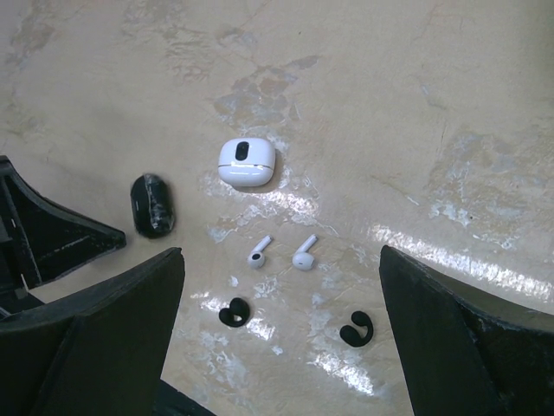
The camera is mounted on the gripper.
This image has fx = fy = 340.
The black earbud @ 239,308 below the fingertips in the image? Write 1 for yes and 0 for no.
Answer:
1
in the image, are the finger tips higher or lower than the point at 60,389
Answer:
higher
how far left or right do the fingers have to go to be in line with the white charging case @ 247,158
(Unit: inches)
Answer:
left: 1.2 inches
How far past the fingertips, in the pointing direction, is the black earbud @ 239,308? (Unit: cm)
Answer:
about 4.2 centimetres
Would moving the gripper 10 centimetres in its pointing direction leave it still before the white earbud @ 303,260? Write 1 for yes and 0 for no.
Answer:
0
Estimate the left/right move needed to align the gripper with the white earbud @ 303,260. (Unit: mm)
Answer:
right: 17 millimetres
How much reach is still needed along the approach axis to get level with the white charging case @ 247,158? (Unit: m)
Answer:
about 0.149 metres
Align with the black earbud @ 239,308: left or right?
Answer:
left
